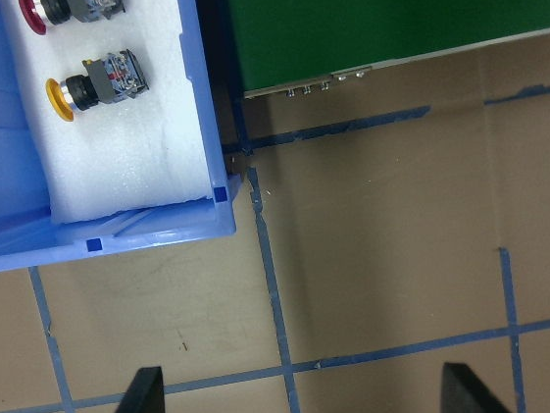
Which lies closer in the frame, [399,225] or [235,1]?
[235,1]

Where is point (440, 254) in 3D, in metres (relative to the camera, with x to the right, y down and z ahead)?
(0.171, 0.050, 0.473)

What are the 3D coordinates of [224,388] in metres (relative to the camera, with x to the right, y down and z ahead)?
(-0.055, 0.197, 0.488)

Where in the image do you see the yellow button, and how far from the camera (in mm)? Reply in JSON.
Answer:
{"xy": [100, 80], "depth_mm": 389}

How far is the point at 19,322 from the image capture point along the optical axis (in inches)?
18.60

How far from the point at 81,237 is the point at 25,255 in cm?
4.2

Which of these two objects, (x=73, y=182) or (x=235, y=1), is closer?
(x=235, y=1)

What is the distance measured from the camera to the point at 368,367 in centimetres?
48.9

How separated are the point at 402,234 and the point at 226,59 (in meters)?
0.245

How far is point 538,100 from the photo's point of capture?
0.455 metres

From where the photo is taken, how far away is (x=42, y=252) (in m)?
0.326

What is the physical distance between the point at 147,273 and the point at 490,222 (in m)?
0.357

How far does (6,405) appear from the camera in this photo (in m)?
0.486

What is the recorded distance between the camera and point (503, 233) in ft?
1.550

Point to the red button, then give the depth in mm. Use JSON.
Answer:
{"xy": [70, 1], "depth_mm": 379}

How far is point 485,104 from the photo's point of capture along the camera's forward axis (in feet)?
1.489

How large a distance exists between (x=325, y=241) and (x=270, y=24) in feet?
0.708

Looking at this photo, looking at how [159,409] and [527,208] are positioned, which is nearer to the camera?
[159,409]

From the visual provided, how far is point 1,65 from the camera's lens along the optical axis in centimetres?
39.5
